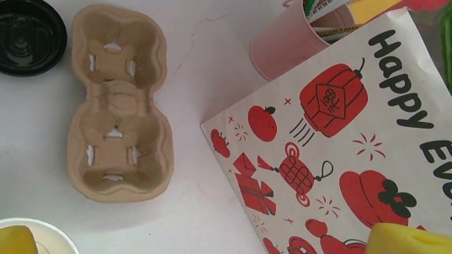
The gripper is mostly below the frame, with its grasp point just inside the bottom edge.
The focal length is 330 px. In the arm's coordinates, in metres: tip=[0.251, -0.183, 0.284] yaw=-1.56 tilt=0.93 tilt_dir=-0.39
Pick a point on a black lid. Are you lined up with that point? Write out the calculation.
Black lid: at (18, 34)
Where the gripper would land if it went straight down: (73, 248)
Gap right in the image ≈ -0.085 m
Gap up in the image ≈ 0.211 m
Image right, in the arm's axes = (cos(yaw), sin(yaw)) = (cos(-1.56), sin(-1.56)) = (0.011, -1.000)
Image up, in the arm's axes = (-sin(yaw), cos(yaw)) = (1.000, 0.011)
Move = gap right * image right + gap up * image up = -0.085 * (0.011, -1.000) + 0.211 * (1.000, 0.011) = (0.210, 0.087) m
New position = tip + move = (0.251, -0.183) + (0.210, 0.087) = (0.461, -0.096) m
Distance to move = sqrt(0.210^2 + 0.087^2) = 0.227 m
Lined up (within 0.02 m)? 0.227 >= 0.02, so no
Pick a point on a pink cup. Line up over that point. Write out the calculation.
Pink cup: at (289, 41)
Where the gripper would land if it went straight down: (73, 248)
Gap right in the image ≈ 0.224 m
Gap up in the image ≈ 0.248 m
Image right, in the arm's axes = (cos(yaw), sin(yaw)) = (cos(-1.56), sin(-1.56)) = (0.011, -1.000)
Image up, in the arm's axes = (-sin(yaw), cos(yaw)) = (1.000, 0.011)
Move = gap right * image right + gap up * image up = 0.224 * (0.011, -1.000) + 0.248 * (1.000, 0.011) = (0.250, -0.221) m
New position = tip + move = (0.251, -0.183) + (0.250, -0.221) = (0.501, -0.404) m
Distance to move = sqrt(0.250^2 + (-0.221)^2) = 0.334 m
Lined up before moving (within 0.02 m)? 0.334 >= 0.02, so no
